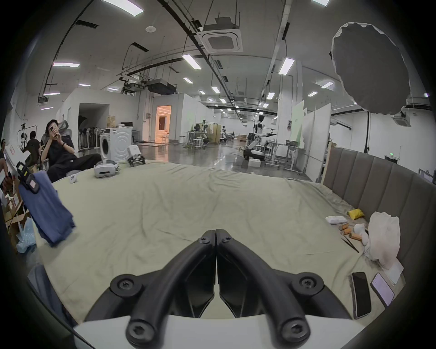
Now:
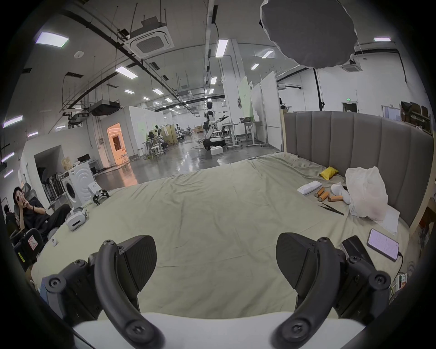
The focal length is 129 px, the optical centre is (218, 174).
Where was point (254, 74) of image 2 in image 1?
[311, 101]
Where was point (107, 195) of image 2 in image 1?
[143, 162]
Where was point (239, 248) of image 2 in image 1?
[264, 247]
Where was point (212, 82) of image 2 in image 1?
[268, 97]
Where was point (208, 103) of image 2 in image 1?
[260, 116]
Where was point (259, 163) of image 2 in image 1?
[295, 185]
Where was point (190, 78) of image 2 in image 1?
[248, 87]
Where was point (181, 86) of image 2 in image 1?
[238, 91]
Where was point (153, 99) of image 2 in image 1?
[208, 95]
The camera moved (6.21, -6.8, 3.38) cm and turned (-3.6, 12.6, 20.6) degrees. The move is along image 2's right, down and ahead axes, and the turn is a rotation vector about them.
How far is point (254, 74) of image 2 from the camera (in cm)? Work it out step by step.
In image 1: (311, 101)
Lens distortion: too large to triangulate
Depth by eye ≈ 564.6 cm
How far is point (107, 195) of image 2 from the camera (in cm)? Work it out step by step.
In image 1: (143, 162)
Lens distortion: too large to triangulate
Depth by eye ≈ 83.0 cm
